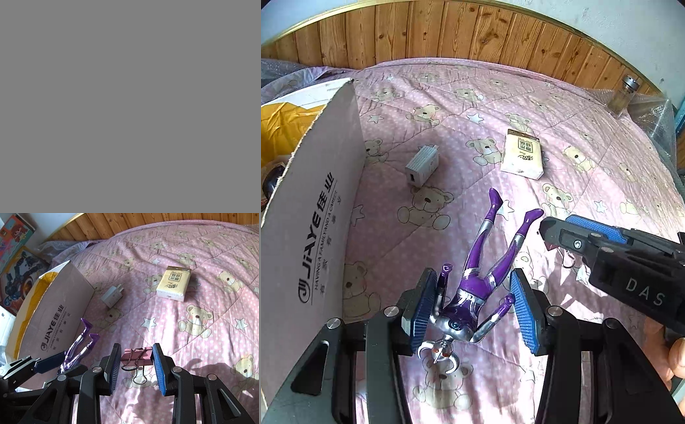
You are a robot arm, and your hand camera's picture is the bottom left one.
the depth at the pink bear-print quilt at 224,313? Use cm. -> 16.3 cm
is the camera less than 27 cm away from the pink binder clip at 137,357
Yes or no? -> yes
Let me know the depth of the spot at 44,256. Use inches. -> 24.2 in
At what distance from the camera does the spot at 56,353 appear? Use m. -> 0.217 m
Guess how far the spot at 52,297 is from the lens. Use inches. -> 8.1 in
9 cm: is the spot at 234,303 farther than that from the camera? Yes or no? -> yes
